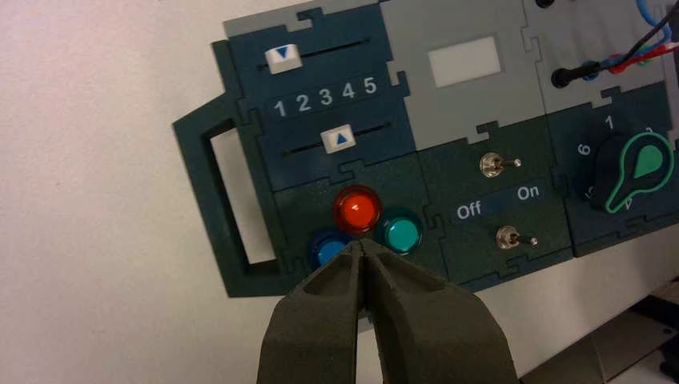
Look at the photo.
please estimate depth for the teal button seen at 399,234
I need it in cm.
22.5 cm
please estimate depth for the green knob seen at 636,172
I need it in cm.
23.3 cm
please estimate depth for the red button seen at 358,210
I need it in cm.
22.0 cm
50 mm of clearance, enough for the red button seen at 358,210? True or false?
True
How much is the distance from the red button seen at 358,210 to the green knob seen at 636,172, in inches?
7.6 in
